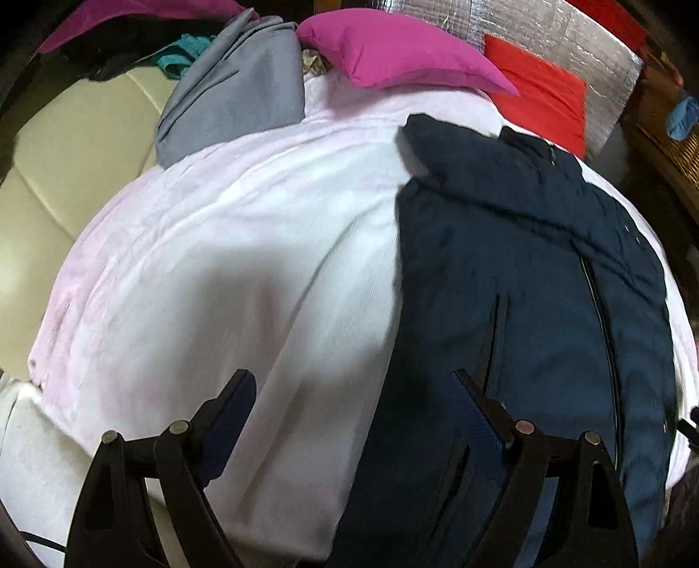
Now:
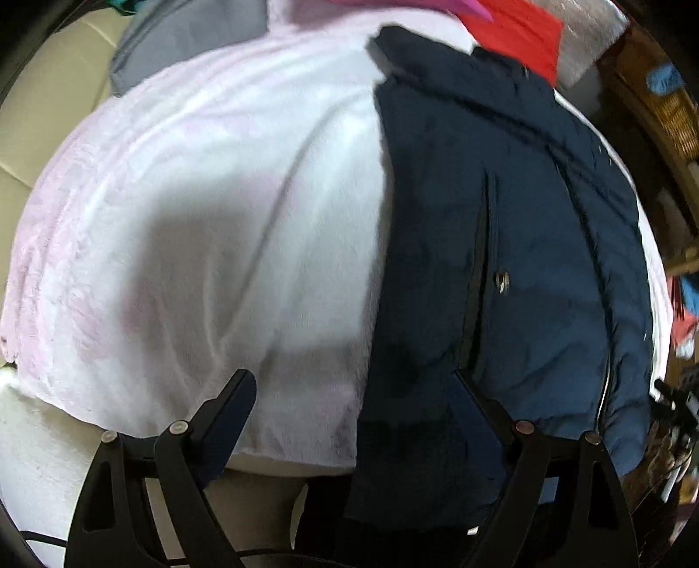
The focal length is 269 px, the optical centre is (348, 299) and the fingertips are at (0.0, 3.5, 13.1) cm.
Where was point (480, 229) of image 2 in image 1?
[482, 360]
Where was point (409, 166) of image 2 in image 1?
[416, 295]
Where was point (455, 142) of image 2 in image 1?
[470, 258]
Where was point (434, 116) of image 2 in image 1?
[452, 228]
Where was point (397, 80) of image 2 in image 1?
[419, 185]
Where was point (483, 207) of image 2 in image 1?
[489, 336]
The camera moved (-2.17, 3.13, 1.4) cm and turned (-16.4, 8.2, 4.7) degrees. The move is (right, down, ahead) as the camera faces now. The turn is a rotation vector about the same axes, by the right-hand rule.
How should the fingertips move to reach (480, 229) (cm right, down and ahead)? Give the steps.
Match in image 1: (482, 360)
Lens distortion: large, but it has little effect on this depth
With the camera's turn undone = (482, 360) rotated by (16.4, -8.2, -4.7) degrees = (436, 272)
Disparity in x = 436 - 480 = -44 px
Pixels from centre = 436 - 348 = 88 px
Depth = (focal length * move right - pixels from centre * move ahead) / disparity = (269 * (-2.17) - 88 * 1.4) / (-44) = (-583.73 - 123.2) / (-44) = -706.93 / (-44) = 16.1 cm
Right of the camera: about 8.9 cm
Down from the camera: about -4.7 cm
From the fingertips = (right, down, depth) - fingertips = (8.9, -4.7, 16.1) - (0.0, 3.5, 13.1) = (8.9, -8.2, 3.0) cm
Between the fingers? no
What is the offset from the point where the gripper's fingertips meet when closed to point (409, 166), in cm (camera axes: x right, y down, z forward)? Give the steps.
Match in image 1: (416, 295)
Lens distortion: too large to triangulate
Estimated depth: about 15.9 cm
Right of the camera: about 4.1 cm
Down from the camera: about -8.8 cm
From the fingertips = (right, down, depth) - fingertips = (4.1, -8.8, 15.9) - (0.0, 3.5, 13.1) = (4.1, -12.3, 2.8) cm
Between the fingers? no
